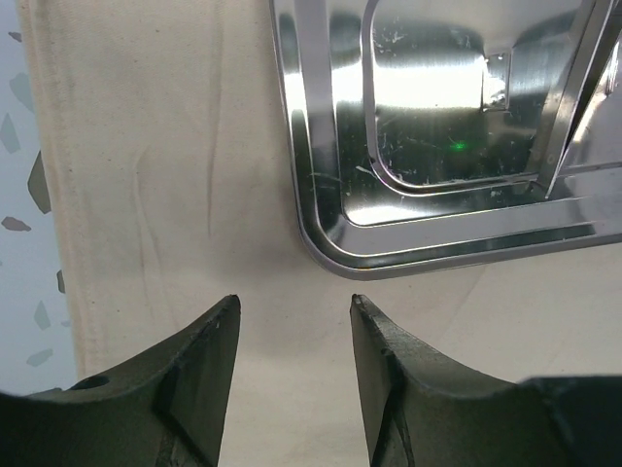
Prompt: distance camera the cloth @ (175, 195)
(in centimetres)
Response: The cloth @ (175, 195) has a depth from the camera of 16.6 cm.

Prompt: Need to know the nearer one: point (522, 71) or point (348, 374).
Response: In the depth comparison of point (522, 71) and point (348, 374), the closer one is point (522, 71).

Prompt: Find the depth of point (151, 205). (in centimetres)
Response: Point (151, 205) appears at a camera distance of 16.6 cm.

